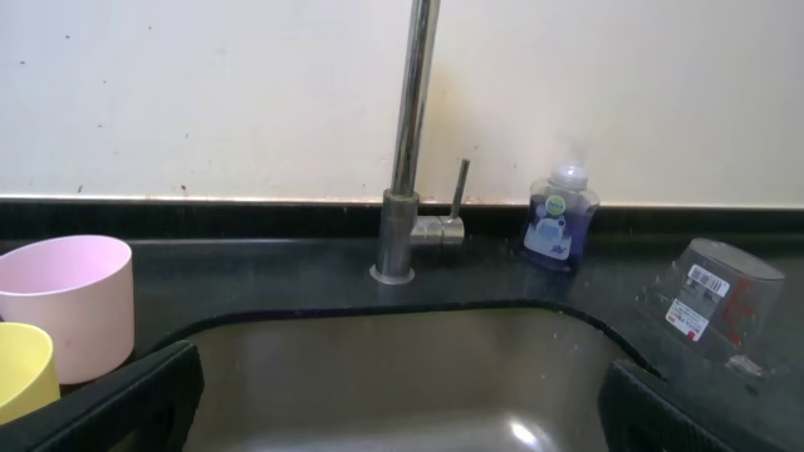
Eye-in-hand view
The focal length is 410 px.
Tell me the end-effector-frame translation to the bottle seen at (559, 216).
right by 18.3 cm, then down by 14.5 cm, then forward by 37.0 cm
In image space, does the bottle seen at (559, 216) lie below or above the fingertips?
above
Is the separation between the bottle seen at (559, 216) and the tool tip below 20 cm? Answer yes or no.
no
